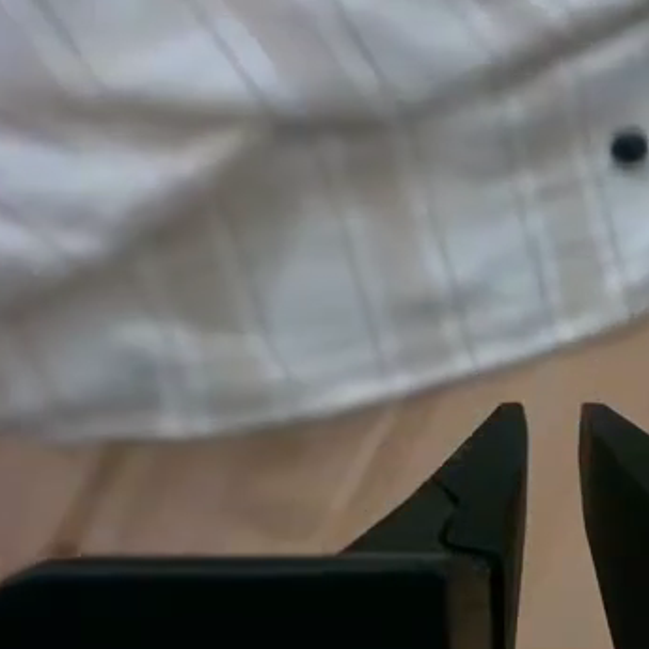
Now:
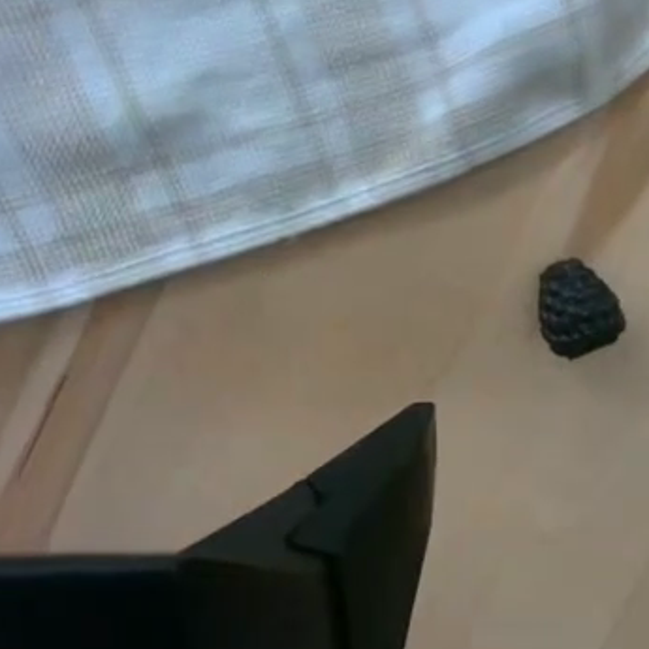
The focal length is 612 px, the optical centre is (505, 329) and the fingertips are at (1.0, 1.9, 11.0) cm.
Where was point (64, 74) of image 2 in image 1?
[419, 260]
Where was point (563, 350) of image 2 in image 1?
out of view
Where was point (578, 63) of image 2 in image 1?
out of view
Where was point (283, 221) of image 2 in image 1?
[521, 345]
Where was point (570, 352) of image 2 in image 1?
out of view
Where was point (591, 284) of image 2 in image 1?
out of view
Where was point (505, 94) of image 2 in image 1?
out of view
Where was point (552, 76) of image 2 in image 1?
out of view
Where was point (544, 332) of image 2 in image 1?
out of view
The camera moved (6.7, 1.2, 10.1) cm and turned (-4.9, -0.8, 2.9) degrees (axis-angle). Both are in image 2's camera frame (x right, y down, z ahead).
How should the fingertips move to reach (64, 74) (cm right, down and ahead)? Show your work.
Match in image 1: (419, 260)
Lens distortion: small
Without the rotation = (419, 260) rotated by (4.9, 0.8, -2.9) degrees = (422, 211)
Disparity in x = 422 - 64 = 358 px
Pixels from centre = 422 - 505 = -83 px
Depth = (focal length × move right - pixels from centre × move ahead) / disparity = (612 × 6.7 - (-83) × 10.1) / 358 = (4100.4 - (-838.3)) / 358 = 4938.7 / 358 = 13.8 cm
Right of the camera ≈ -10.1 cm
Down from the camera ≈ -5.8 cm
From the fingertips = (right, down, depth) - fingertips = (-10.1, -5.8, 13.8) - (1.0, 1.9, 11.0) = (-11.1, -7.7, 2.8) cm
Would closing now pinch that exact spot? no
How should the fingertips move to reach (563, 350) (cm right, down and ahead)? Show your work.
Match in image 1: out of view, so can't triangulate
Depth by eye ≈ 16.7 cm
Right of the camera = (x - centre x) × depth / focal length = (563 - 505) × 16.7 / 612 = 1.6 cm
Down from the camera = (y - centre y) × depth / focal length = (350 - 329) × 16.7 / 612 = 0.6 cm
From the fingertips = (right, down, depth) - fingertips = (1.6, 0.6, 16.7) - (1.0, 1.9, 11.0) = (0.6, -1.3, 5.7) cm
Would closing now pinch that exact spot? no
